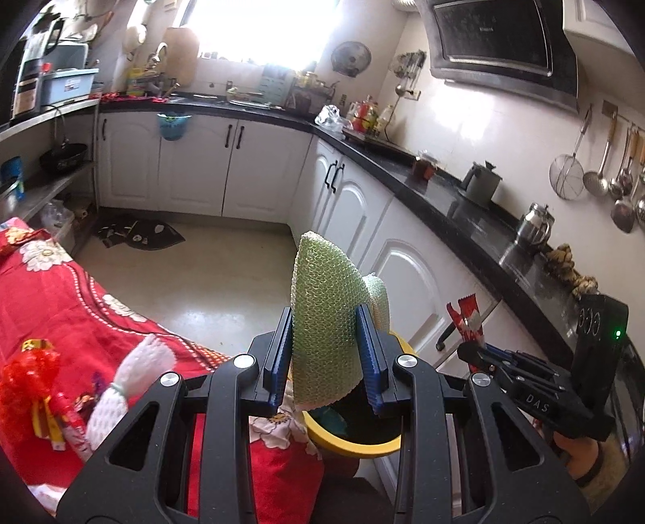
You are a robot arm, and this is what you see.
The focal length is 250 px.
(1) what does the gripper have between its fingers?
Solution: it's holding a pale green foam net sleeve.
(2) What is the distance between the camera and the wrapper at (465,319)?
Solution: About 18.9 centimeters.
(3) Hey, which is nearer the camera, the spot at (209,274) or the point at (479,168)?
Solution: I'd say the point at (479,168).
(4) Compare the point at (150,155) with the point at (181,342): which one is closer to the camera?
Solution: The point at (181,342) is the nearer one.
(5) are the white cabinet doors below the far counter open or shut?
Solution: shut
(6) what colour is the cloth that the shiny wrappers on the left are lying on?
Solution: red
